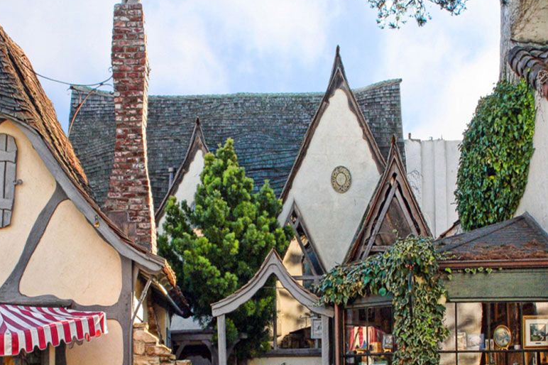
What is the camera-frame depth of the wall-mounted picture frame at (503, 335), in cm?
1246.9
